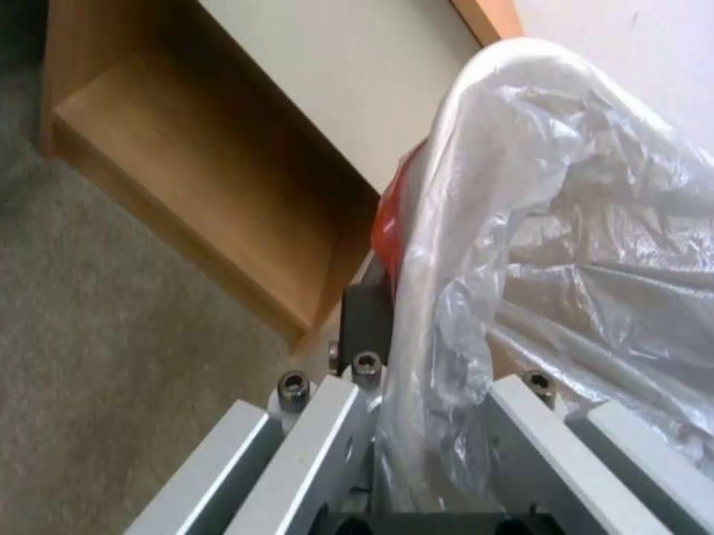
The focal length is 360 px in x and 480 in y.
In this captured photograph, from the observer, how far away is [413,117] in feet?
1.112

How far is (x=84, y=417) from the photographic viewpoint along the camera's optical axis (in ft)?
1.262

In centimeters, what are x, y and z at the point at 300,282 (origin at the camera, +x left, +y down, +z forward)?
(8.8, 1.3, 55.0)

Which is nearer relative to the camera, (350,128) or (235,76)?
(350,128)

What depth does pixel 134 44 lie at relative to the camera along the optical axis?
0.496 meters

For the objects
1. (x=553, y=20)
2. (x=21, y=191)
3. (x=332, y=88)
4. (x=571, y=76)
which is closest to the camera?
(x=571, y=76)

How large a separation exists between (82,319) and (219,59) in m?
0.383

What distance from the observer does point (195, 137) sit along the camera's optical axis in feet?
1.721

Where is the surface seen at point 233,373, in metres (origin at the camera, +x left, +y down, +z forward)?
(0.173, 0.106, 0.500)

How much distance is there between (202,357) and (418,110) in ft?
1.181

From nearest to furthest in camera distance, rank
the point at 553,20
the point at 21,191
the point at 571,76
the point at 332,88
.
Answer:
the point at 571,76
the point at 332,88
the point at 21,191
the point at 553,20

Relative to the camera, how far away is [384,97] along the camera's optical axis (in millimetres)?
334

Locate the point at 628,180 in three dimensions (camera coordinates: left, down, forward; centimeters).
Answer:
(-10.6, -2.7, 14.2)

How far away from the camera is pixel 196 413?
1.490ft

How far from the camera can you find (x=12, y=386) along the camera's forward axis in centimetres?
35.8

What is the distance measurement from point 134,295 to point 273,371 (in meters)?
0.197

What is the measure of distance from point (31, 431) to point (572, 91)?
19.18 inches

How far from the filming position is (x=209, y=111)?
0.559 metres

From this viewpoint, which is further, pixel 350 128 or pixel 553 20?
pixel 553 20

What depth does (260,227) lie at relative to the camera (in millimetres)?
541

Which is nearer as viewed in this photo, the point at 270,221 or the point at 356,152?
the point at 356,152

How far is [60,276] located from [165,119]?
20.0cm

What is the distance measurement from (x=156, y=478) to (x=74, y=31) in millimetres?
369
